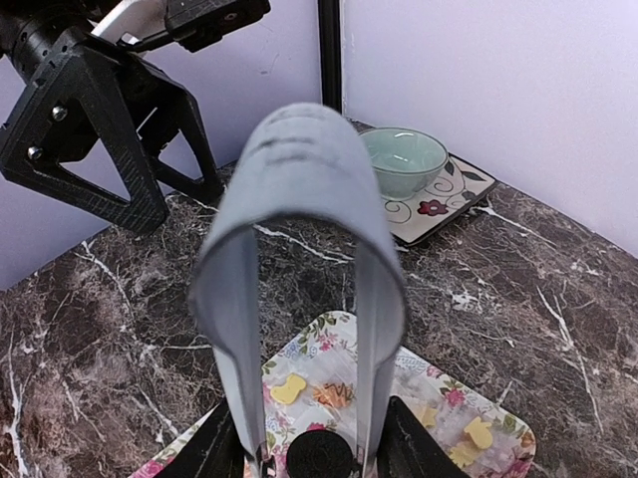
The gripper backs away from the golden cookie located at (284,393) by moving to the right.
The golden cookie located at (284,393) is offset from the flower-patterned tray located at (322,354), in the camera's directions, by 30 mm left, 27 mm down and 20 mm back.
